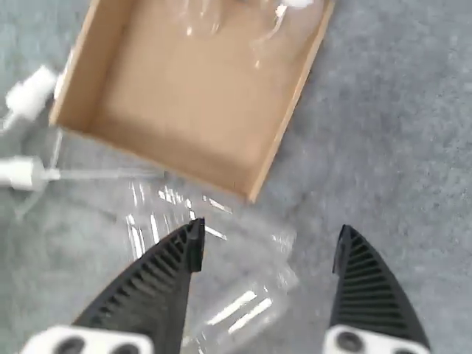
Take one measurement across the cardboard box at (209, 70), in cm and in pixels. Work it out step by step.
True span: about 15.5 cm
Edge pixels: (84, 24), (296, 103)
Span in the image = sqrt((296 - 84)^2 + (103 - 24)^2) = 226 px
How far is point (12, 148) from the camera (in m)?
0.28
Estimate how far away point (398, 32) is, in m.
0.31
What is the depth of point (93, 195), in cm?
28.2
